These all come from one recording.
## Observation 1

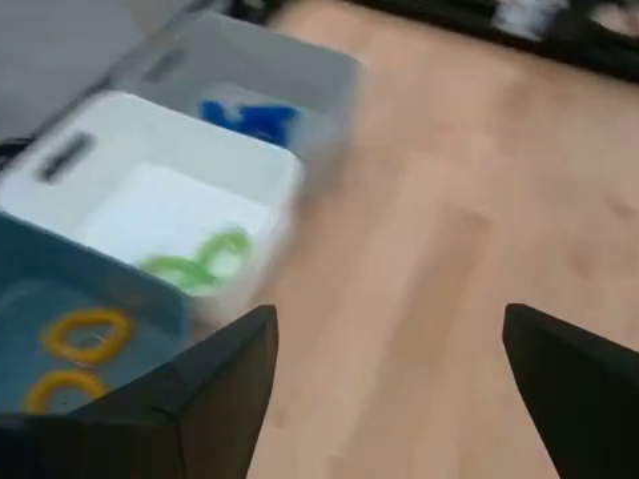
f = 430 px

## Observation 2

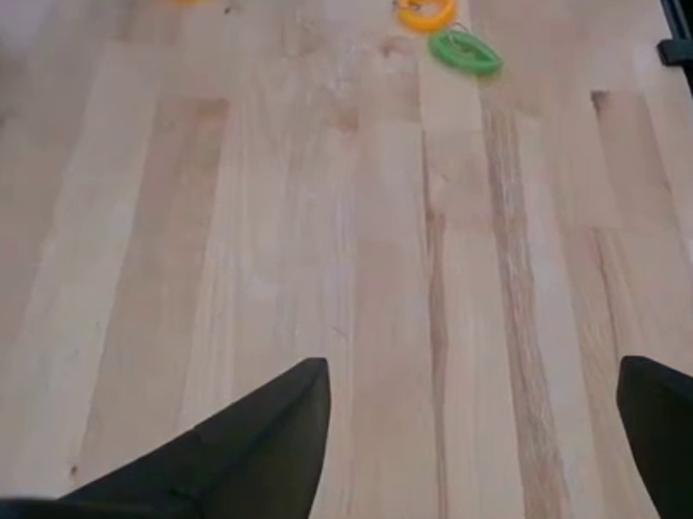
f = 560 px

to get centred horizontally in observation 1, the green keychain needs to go right.
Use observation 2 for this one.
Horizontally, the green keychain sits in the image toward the right.
